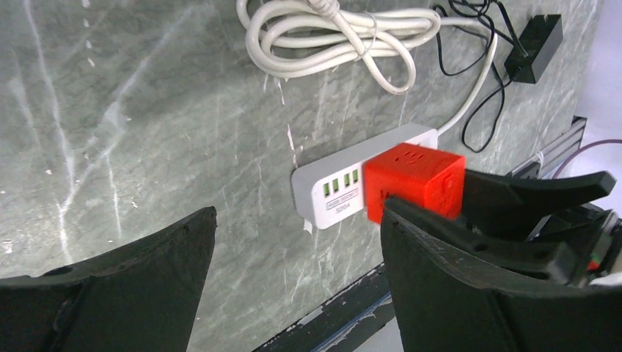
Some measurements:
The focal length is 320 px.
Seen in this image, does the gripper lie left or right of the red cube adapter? left
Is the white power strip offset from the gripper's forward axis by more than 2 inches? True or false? true
